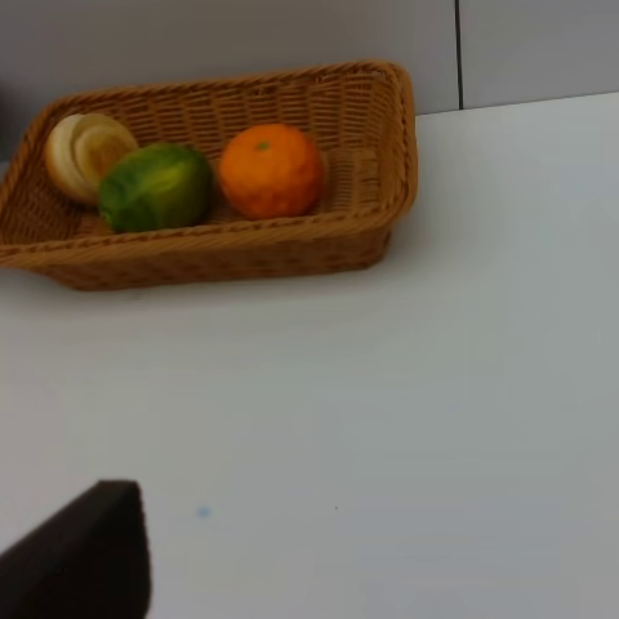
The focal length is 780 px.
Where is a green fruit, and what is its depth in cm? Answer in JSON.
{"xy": [154, 186], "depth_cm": 52.0}
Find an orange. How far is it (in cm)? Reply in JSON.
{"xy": [271, 168], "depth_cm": 53.5}
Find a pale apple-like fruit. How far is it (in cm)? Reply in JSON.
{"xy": [87, 152], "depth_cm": 54.7}
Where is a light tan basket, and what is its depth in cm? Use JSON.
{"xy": [191, 246], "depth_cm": 47.7}
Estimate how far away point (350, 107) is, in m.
0.609
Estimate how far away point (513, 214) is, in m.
0.563
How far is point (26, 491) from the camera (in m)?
0.445
